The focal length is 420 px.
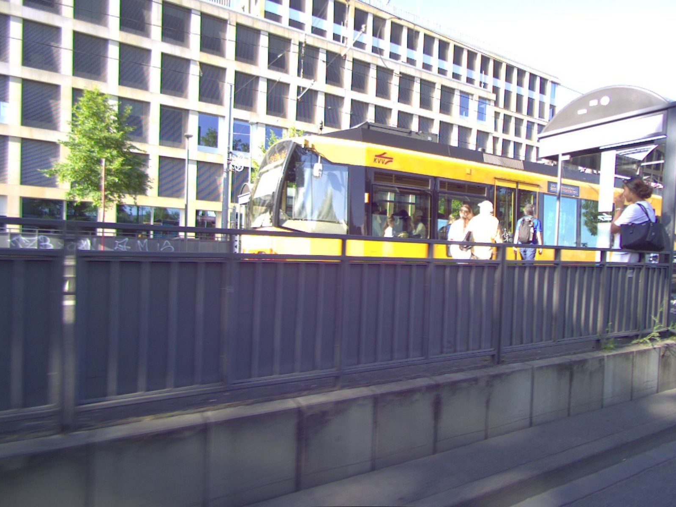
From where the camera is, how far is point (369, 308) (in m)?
2.74

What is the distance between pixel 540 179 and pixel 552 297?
7.76 m

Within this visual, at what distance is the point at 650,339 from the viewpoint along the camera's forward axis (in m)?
4.20

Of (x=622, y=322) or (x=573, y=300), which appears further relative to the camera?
(x=622, y=322)

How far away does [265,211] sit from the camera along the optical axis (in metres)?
7.96

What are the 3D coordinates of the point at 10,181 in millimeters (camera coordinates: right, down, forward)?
(-21214, -4536, 28605)

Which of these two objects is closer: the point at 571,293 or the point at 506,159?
the point at 571,293

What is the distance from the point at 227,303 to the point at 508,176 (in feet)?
29.9

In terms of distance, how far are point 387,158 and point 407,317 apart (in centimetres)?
588

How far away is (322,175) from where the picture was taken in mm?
7834

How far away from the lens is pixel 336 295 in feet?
8.56

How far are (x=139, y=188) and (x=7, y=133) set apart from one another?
944 cm

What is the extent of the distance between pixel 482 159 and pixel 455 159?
99 centimetres

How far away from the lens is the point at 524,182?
33.1ft

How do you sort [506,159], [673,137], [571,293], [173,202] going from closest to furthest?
[571,293] → [673,137] → [506,159] → [173,202]

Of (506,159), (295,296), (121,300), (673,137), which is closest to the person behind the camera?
(121,300)

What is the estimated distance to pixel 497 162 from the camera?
32.5 ft

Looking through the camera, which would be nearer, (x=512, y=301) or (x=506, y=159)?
(x=512, y=301)

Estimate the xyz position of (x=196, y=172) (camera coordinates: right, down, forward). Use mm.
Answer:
(-11195, -6169, 33914)

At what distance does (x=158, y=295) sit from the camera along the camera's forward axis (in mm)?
2153

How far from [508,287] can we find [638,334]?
6.61 feet

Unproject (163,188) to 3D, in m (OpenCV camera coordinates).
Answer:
(-13.30, -4.80, 32.95)

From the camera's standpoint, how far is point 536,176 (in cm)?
1030
